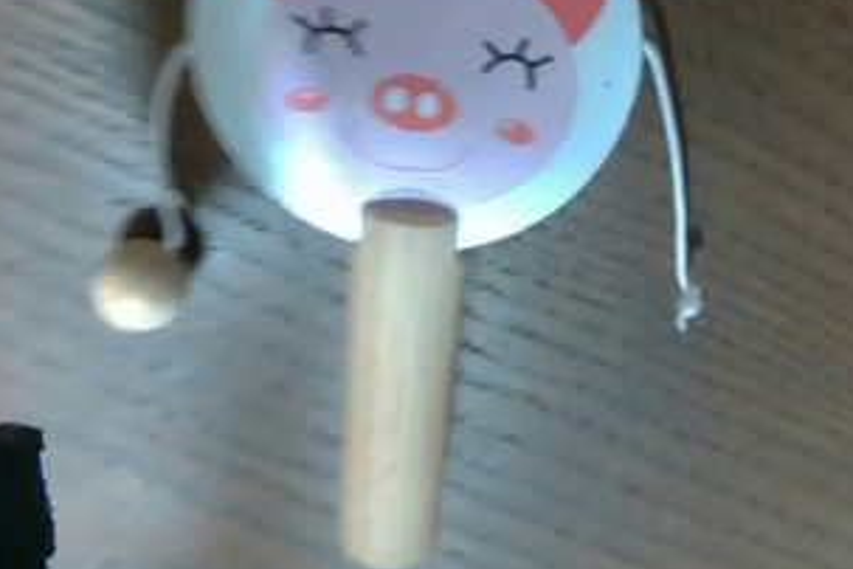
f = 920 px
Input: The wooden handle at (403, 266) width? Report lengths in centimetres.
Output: 1.3 cm.
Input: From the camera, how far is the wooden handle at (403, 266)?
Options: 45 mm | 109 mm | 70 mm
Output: 109 mm
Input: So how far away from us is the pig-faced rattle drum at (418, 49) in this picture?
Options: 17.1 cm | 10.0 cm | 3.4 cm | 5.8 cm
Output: 10.0 cm
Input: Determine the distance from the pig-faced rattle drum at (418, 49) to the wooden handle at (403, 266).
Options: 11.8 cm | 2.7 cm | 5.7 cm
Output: 2.7 cm
